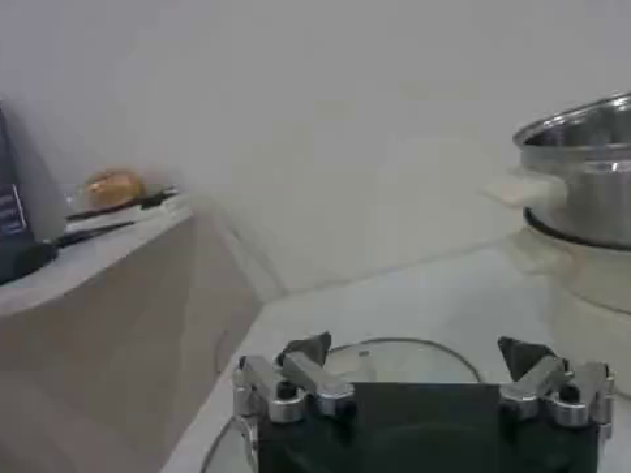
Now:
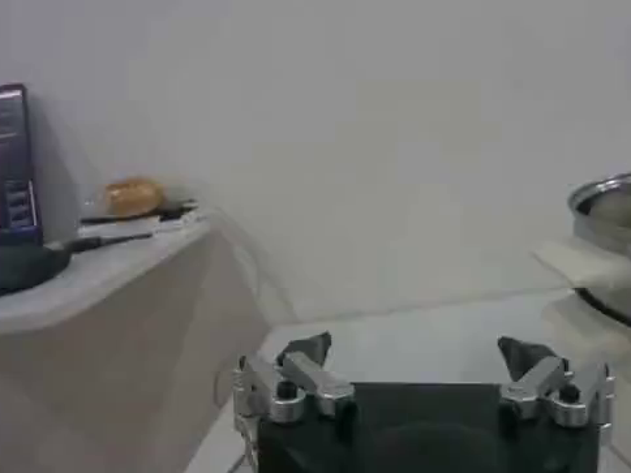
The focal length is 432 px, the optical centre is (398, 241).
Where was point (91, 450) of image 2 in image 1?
[111, 437]
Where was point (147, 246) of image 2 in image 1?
[130, 233]
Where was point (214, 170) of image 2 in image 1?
[189, 155]
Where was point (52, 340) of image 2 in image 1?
[59, 337]
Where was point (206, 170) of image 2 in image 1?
[182, 156]
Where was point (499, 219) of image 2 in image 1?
[470, 173]
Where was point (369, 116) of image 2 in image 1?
[332, 85]
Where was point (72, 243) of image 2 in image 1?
[59, 237]
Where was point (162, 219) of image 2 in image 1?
[144, 207]
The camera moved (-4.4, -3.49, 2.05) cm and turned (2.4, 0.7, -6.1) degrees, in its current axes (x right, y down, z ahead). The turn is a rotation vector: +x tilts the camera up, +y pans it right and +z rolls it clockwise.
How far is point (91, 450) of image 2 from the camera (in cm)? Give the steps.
In image 1: (111, 437)
Lens distortion: small
Without the rotation = (111, 437) rotated by (-2.4, -0.7, 6.1) degrees = (77, 428)
Shift in y = 428 - 450 = -22 px
Pixels from centre = 428 - 241 = 187 px
Depth = (focal length * move down - pixels from centre * move ahead) / shift = (432 * (-3.49) - 187 * 2.05) / (-22) = (-1507.68 - 383.35) / (-22) = -1891.03 / (-22) = 86.0 cm
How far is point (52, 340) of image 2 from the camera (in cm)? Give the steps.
In image 1: (59, 337)
Lens distortion: small
Without the rotation = (59, 337) rotated by (-2.4, -0.7, 6.1) degrees = (38, 319)
Shift in y = 319 - 340 = -21 px
Pixels from centre = 319 - 241 = 78 px
Depth = (focal length * move down - pixels from centre * move ahead) / shift = (432 * (-3.49) - 78 * 2.05) / (-21) = (-1507.68 - 159.9) / (-21) = -1667.58 / (-21) = 79.4 cm
